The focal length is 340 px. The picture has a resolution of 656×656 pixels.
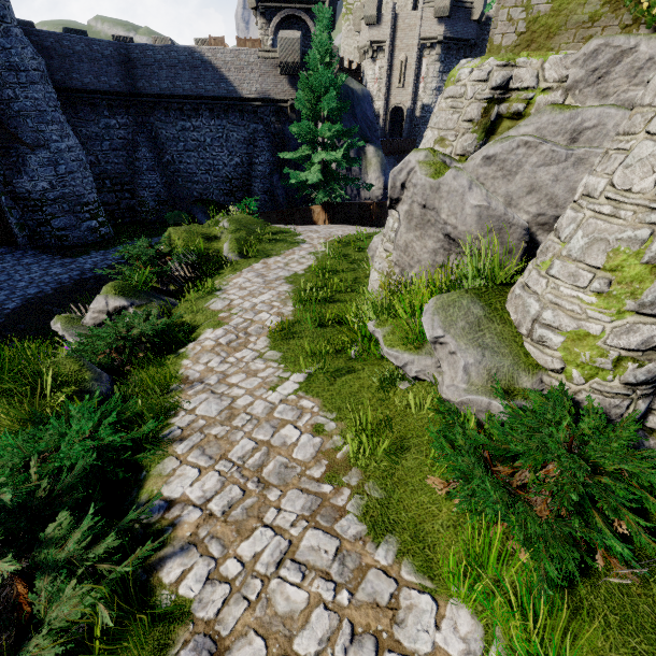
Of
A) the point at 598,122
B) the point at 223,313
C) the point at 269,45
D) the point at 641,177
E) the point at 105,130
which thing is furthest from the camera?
the point at 269,45

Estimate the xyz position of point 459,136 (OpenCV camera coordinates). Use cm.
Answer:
(253, -368, 654)

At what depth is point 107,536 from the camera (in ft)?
10.3

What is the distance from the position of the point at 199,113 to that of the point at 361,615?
2830 cm

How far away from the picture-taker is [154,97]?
898 inches

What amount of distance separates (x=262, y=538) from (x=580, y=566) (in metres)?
2.76

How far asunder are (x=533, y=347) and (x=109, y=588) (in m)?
4.90

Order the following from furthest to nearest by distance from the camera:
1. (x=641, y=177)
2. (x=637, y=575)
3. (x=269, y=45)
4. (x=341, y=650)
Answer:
(x=269, y=45), (x=641, y=177), (x=637, y=575), (x=341, y=650)

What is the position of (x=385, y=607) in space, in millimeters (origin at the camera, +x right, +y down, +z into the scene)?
(461, 2225, 2744)

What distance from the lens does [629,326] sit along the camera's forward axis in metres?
3.59

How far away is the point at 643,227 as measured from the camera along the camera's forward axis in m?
3.39

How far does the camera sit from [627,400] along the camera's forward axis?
12.6 ft

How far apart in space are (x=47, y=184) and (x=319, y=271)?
1828cm

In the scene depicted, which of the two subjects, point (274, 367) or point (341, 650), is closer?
point (341, 650)

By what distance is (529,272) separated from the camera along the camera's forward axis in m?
4.60

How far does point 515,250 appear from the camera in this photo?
5.57 metres

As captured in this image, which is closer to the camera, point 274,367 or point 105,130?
point 274,367

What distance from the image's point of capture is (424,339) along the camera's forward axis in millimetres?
5099

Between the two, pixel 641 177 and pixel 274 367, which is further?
pixel 274 367

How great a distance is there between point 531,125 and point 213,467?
7067 mm

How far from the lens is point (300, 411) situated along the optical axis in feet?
16.7

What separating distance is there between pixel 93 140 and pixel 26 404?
24398mm

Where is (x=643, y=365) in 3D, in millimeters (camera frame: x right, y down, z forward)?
(3397, 399, 3647)
